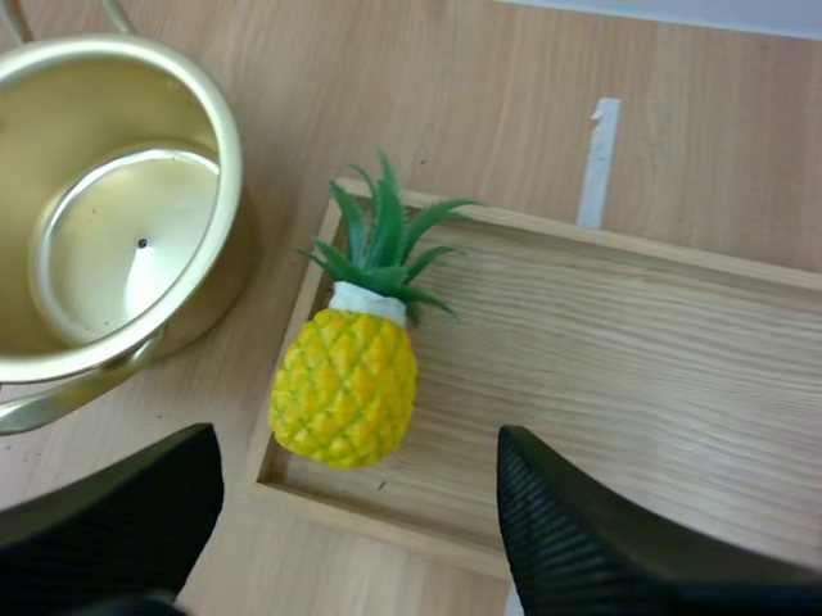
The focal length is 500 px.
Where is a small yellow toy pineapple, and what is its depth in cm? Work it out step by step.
Pixel: (343, 392)
Edge pixels: (304, 455), (404, 213)
Apparent size = √((404 - 304)² + (455 - 213)²) = 262 px
Physical size ≈ 10.2 cm
Depth = focal length · physical size / apparent size = 500 · 10.2 / 262 = 19.5 cm
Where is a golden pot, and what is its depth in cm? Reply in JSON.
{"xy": [126, 253], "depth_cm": 27.8}
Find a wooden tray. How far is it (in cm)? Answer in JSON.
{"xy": [663, 365], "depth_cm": 23.1}
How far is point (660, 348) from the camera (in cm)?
23.3
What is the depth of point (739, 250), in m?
0.250
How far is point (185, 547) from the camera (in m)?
0.099
